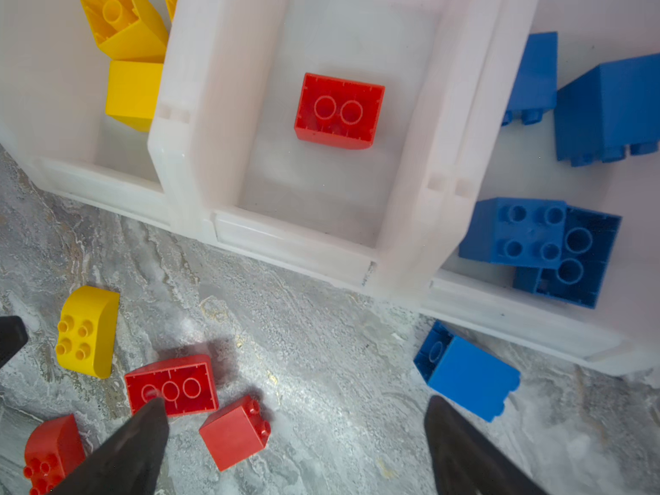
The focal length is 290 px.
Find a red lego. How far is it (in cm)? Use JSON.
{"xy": [340, 105], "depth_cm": 17.8}
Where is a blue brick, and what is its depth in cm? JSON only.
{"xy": [517, 228], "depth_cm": 14.4}
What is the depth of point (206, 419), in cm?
21.1
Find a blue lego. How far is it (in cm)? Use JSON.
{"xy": [617, 109], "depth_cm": 14.1}
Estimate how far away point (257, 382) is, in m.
0.212
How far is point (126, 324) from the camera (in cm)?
22.7
